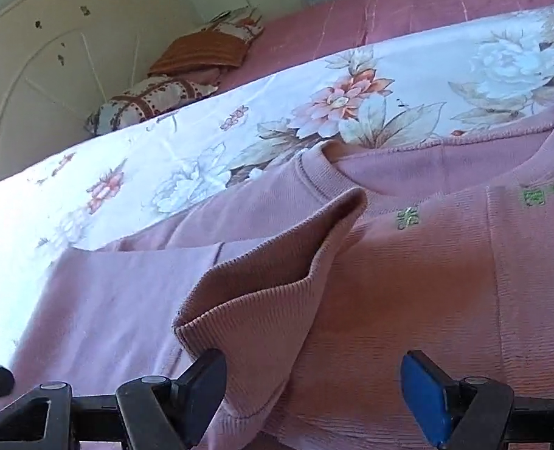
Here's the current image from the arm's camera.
Estimate the camera's range to pixel x=435, y=390. [centimeters] Round it. Format: JSON
Answer:
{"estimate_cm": 9}
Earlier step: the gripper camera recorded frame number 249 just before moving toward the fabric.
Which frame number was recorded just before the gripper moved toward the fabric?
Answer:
Frame number 249 was recorded just before the move.
Compare the depth of pixel x=329, y=194 and pixel x=101, y=266. Which is farther? Format: JSON
Answer:
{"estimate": "pixel x=101, y=266"}
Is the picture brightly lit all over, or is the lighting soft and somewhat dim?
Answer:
The lighting is soft and somewhat dim.
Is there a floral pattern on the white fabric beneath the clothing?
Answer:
Yes, the white fabric has a floral pattern.
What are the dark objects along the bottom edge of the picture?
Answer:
Black gripper fingers
Work out how far pixel x=381, y=155 is from the camera's viewpoint. [centimeters] Round it. Format: JSON
Answer:
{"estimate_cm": 28}
Check whether the distance from the camera to the point at x=249, y=311 exceeds 30 cm. Format: JSON
Answer:
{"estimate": false}
